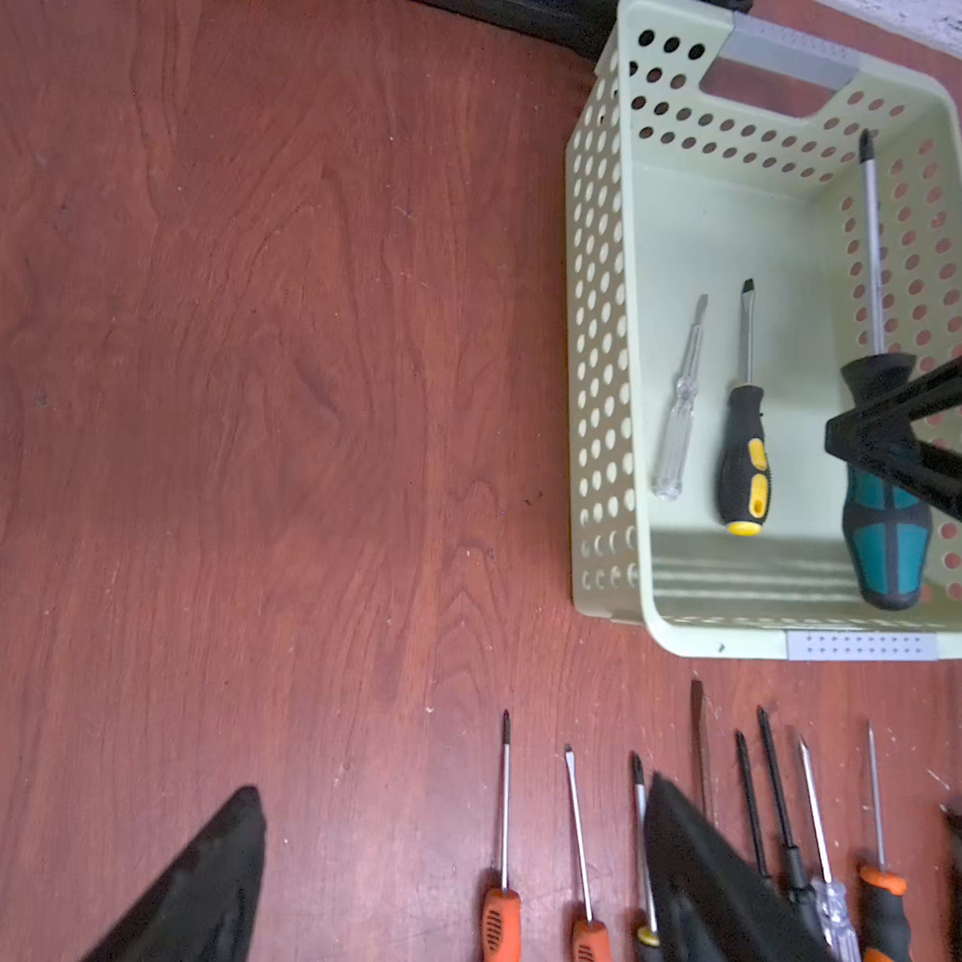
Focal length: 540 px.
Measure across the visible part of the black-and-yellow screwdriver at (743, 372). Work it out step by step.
Actual size ≈ 15.9 cm
Opposite edges: (743, 284), (743, 535)
Size in the image = 535 - 284 = 251 px
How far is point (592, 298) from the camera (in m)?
0.283
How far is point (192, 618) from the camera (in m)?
0.249
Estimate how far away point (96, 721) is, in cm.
23.3
